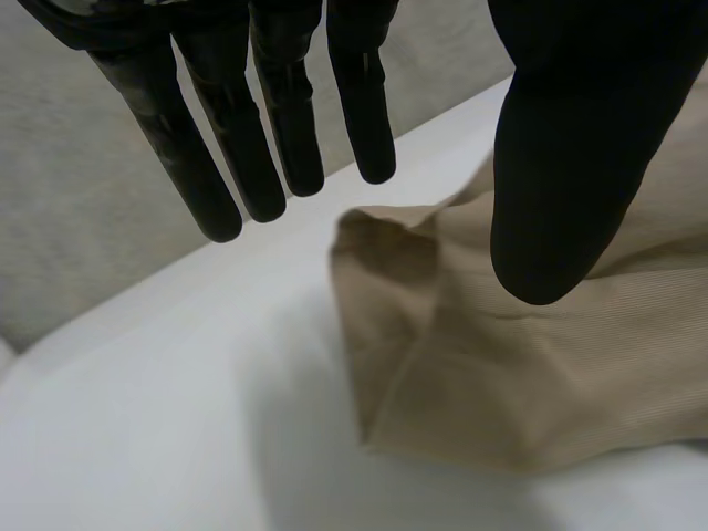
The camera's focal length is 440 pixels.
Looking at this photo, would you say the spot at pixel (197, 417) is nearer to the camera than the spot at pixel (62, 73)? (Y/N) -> Y
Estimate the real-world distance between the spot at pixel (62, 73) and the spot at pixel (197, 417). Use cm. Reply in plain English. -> The distance separating the spot at pixel (62, 73) and the spot at pixel (197, 417) is roughly 43.4 cm.
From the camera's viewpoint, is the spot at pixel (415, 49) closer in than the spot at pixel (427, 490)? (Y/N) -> N
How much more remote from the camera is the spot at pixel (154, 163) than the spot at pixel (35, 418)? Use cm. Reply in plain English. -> With the spot at pixel (35, 418) set to zero depth, the spot at pixel (154, 163) sits at 19.4 cm.
